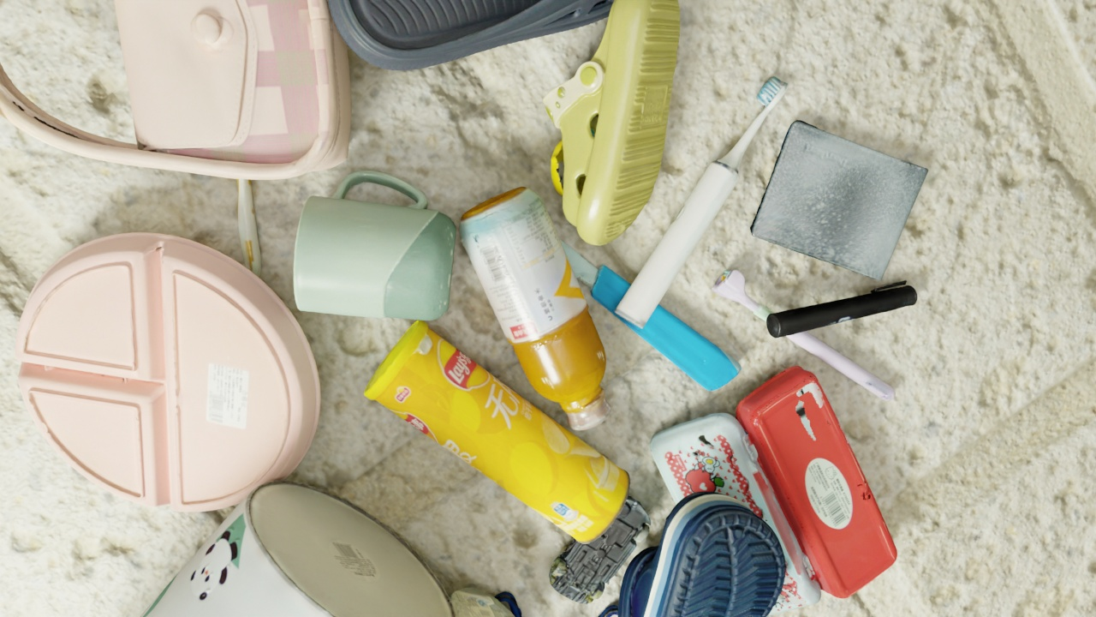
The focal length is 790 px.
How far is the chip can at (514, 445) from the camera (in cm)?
61.7
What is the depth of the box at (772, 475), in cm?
66.3
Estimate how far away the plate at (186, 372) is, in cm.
58.2
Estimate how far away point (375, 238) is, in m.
0.537
